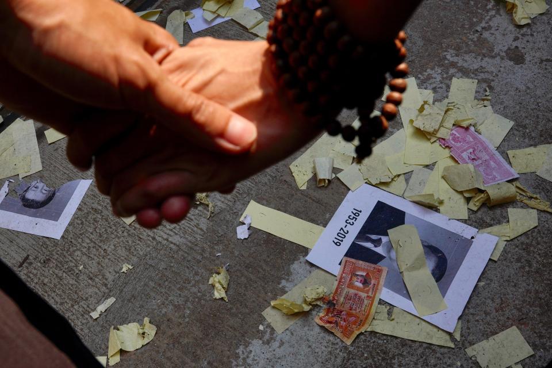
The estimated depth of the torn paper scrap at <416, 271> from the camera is 42.7 in.
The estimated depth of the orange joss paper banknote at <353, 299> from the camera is 42.2 in.
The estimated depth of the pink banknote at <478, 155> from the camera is 47.2 in.
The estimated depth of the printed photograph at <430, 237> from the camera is 44.0 in.
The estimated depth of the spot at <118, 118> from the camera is 31.9 in.
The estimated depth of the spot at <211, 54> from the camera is 31.8 in.
